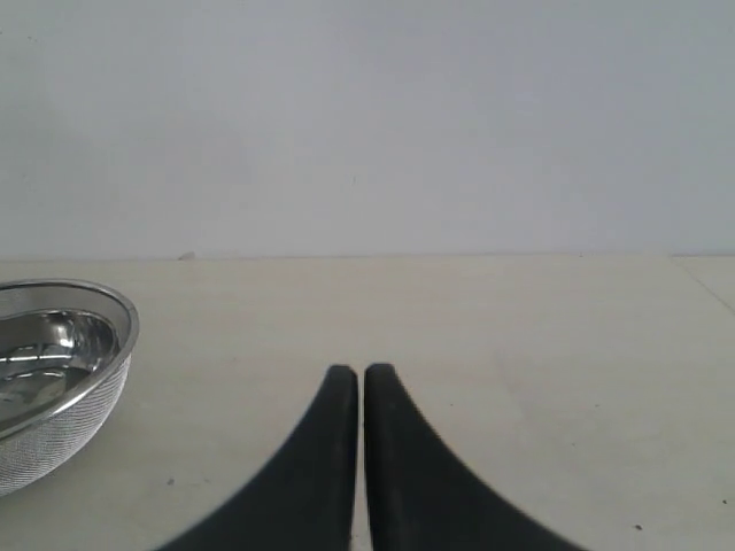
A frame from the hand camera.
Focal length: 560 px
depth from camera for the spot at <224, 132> Approx. 653 millimetres.
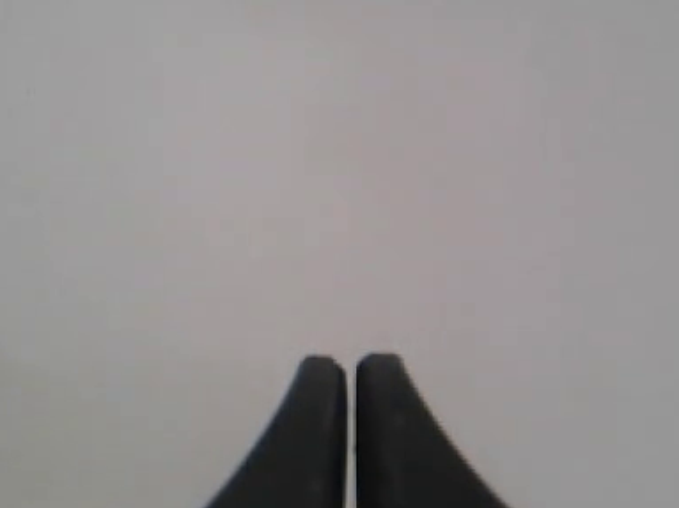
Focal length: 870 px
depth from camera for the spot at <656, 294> Approx. 699 millimetres.
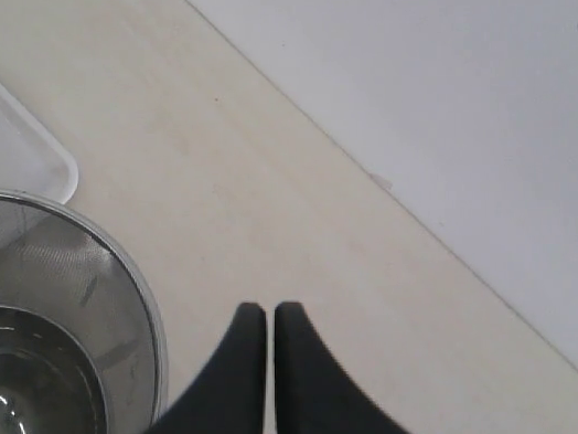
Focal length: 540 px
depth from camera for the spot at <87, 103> Approx. 429 millimetres.
